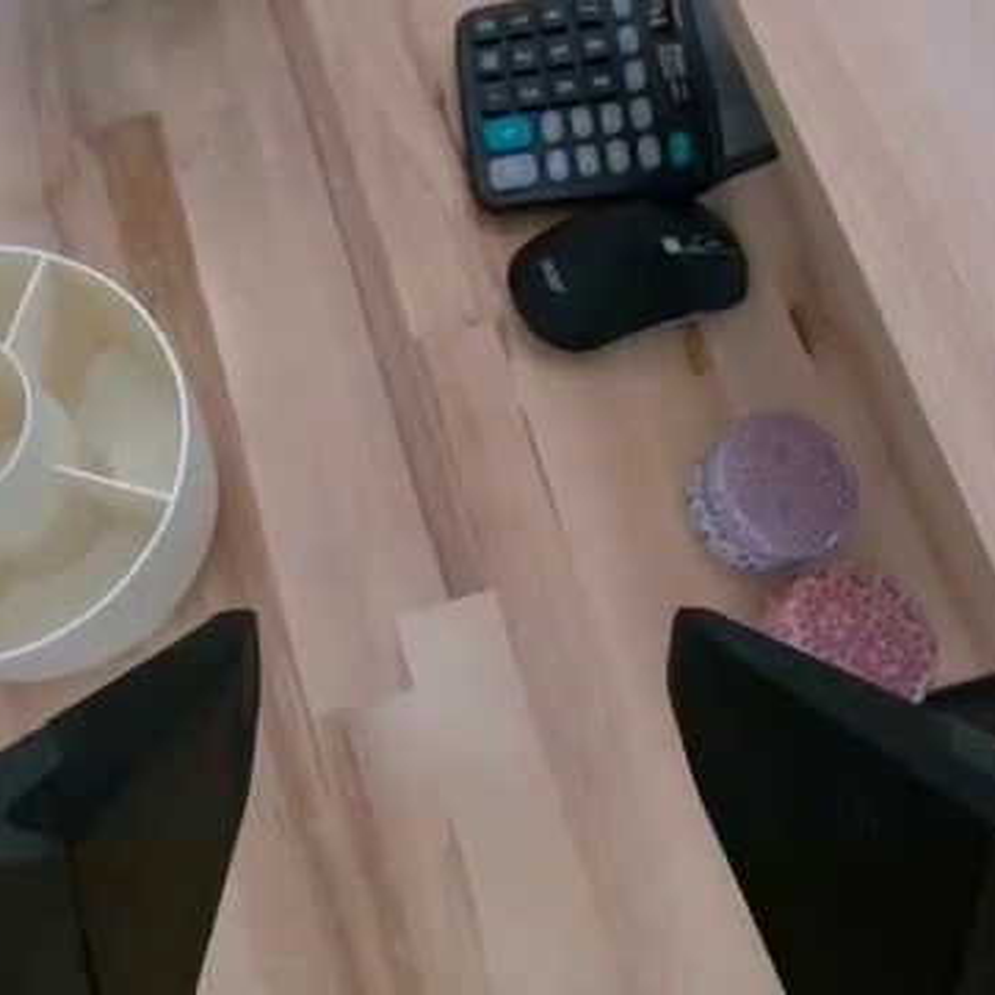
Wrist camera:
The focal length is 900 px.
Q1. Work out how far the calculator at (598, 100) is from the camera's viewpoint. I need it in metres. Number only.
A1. 0.434

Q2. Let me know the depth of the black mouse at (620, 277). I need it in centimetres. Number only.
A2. 39.8

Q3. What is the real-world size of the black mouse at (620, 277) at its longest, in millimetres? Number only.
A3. 113

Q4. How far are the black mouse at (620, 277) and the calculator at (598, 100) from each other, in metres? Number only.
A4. 0.102

